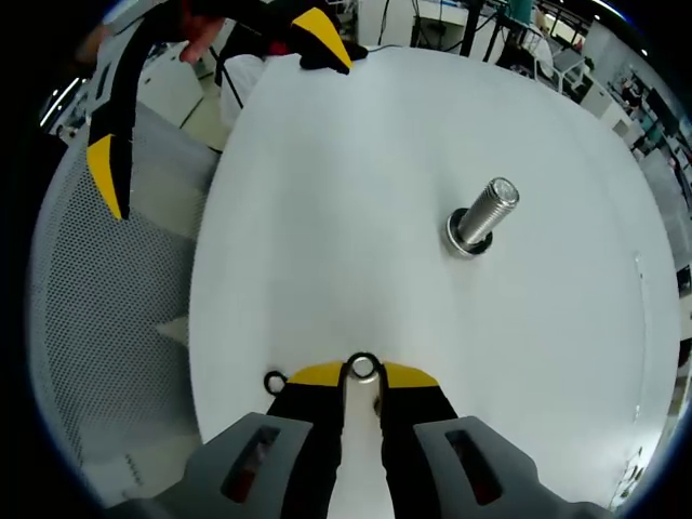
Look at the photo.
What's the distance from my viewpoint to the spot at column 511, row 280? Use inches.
5.6 in.
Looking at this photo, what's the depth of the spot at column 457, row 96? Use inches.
8.6 in.
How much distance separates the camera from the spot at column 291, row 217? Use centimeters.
16.5 cm.
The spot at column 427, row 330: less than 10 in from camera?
Yes.
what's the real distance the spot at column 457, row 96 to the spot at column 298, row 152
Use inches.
8.7 in.
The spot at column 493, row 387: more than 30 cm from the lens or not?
No.
